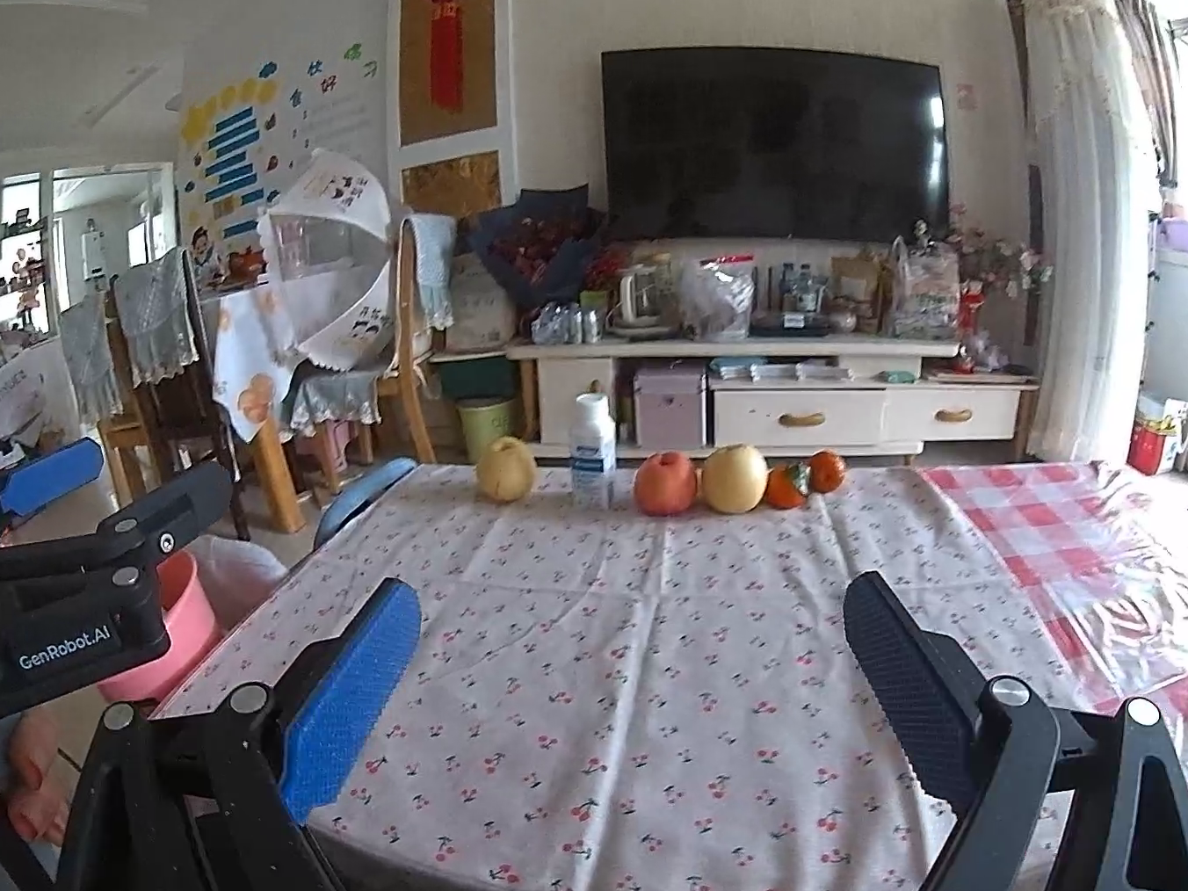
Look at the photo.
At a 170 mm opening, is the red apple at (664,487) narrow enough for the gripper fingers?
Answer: yes
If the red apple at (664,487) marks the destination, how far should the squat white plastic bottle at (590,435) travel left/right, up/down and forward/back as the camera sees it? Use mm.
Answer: right: 84 mm, down: 58 mm, back: 14 mm
